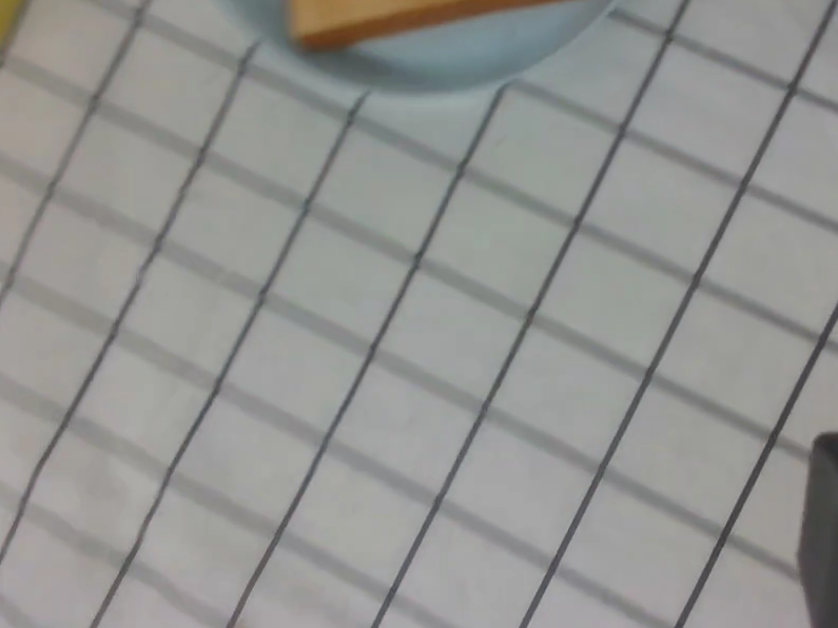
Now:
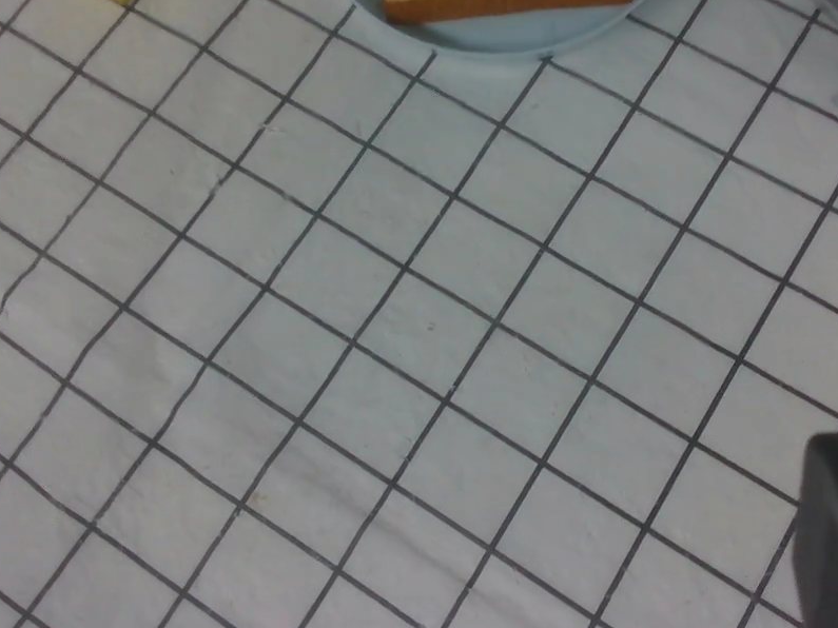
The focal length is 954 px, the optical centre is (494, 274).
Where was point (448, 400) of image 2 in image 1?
[440, 503]
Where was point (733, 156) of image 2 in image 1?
[749, 186]
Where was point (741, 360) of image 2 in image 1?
[774, 442]
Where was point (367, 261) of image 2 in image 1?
[326, 350]
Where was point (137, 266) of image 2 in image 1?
[71, 374]
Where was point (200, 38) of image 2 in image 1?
[90, 86]
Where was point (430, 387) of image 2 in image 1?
[418, 488]
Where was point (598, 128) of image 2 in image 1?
[579, 163]
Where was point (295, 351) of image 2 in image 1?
[262, 456]
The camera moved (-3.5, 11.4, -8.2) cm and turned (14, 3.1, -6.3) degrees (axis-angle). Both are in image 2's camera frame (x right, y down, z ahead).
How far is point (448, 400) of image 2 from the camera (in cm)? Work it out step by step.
In image 1: (440, 503)
Lens distortion: small
With the camera's turn undone = (440, 503) rotated by (-14, -3.1, 6.3) degrees = (339, 761)
Parallax in y = 761 - 400 = 361 px
Pixels from centre = 761 - 274 = 487 px
Depth = (focal length * move down - pixels from centre * move ahead) / parallax = (954 * 11.4 - 487 * (-8.2)) / 361 = (10875.6 - (-3993.4)) / 361 = 14869 / 361 = 41.2 cm
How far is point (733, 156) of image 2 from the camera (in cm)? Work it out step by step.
In image 1: (749, 186)
Lens distortion: small
With the camera's turn undone = (749, 186) rotated by (-14, -3.1, 6.3) degrees = (692, 446)
Parallax in y = 446 - 156 = 290 px
Pixels from centre = 446 - 274 = 172 px
Depth = (focal length * move down - pixels from centre * move ahead) / parallax = (954 * 11.4 - 172 * (-8.2)) / 290 = (10875.6 - (-1410.4)) / 290 = 12286 / 290 = 42.4 cm
